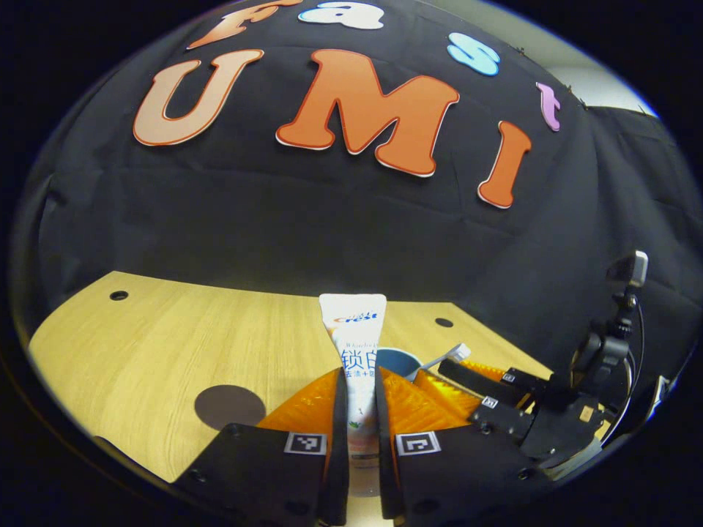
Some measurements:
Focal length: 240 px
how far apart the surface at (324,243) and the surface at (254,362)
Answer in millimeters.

roughly 328 mm

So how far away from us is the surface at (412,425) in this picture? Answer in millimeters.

roughly 70 mm

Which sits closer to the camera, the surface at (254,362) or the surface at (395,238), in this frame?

the surface at (254,362)

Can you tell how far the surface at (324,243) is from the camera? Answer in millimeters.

roughly 535 mm

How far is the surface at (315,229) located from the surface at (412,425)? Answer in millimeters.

roughly 482 mm

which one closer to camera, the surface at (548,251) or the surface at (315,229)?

the surface at (315,229)

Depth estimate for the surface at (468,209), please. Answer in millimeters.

roughly 574 mm

